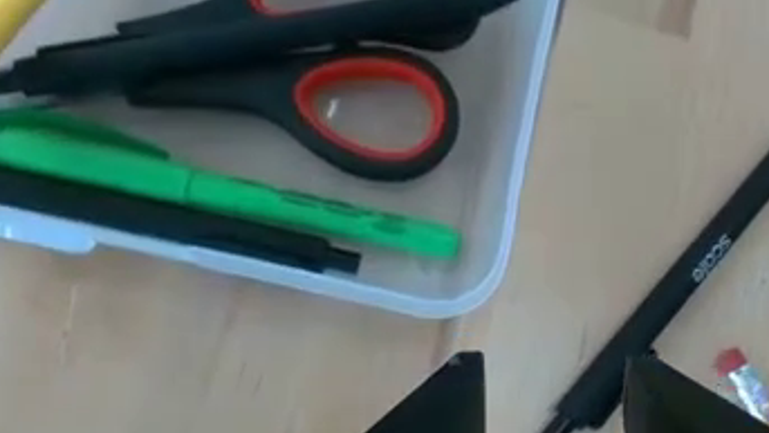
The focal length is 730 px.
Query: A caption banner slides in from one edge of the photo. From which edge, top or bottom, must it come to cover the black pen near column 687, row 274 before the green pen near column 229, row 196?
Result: Bottom
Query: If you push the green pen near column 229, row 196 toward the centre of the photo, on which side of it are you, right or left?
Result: Left
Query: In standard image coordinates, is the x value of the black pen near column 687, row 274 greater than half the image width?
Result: Yes
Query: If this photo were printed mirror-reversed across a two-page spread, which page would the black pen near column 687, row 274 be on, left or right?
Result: Left
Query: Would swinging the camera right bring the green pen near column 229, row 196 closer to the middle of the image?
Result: No
